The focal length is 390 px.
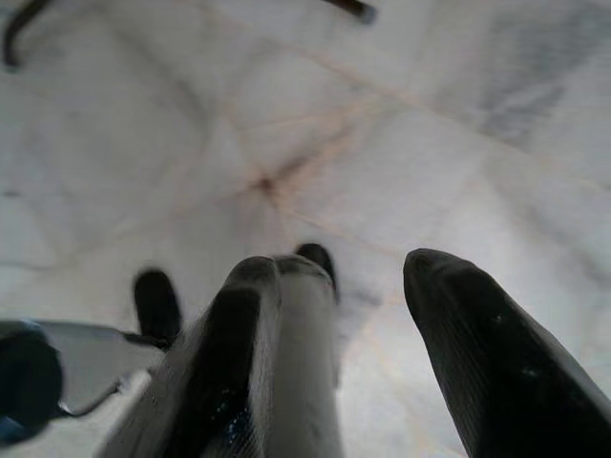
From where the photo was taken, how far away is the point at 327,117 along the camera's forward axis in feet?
2.039

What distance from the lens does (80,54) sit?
81.9cm

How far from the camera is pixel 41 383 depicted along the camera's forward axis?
13.17 inches

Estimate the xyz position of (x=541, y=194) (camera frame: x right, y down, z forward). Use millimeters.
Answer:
(359, -53, 593)

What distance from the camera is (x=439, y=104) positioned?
1.985ft

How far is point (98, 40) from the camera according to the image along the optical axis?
0.809 m

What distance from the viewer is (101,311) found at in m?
0.661

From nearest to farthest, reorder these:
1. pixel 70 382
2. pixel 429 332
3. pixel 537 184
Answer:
pixel 429 332, pixel 70 382, pixel 537 184

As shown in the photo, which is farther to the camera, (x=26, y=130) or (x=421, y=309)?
(x=26, y=130)

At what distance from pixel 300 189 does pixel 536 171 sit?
36.4 cm

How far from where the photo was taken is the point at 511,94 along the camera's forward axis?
1.956 ft

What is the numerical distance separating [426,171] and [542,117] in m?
0.193

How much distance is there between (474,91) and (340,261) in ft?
1.110

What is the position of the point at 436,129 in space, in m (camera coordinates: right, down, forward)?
(0.203, -0.155, 0.606)

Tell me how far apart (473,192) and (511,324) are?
1.928 ft

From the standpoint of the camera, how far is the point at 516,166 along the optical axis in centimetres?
59.5

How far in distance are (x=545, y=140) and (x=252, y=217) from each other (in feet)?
1.542

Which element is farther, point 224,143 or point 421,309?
point 224,143

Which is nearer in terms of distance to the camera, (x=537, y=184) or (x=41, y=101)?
(x=537, y=184)

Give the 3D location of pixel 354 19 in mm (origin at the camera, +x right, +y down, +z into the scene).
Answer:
(76, -334, 616)

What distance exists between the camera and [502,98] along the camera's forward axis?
1.959ft

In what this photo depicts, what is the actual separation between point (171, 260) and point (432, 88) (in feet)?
1.659

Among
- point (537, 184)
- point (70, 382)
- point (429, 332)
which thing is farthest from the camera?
point (537, 184)
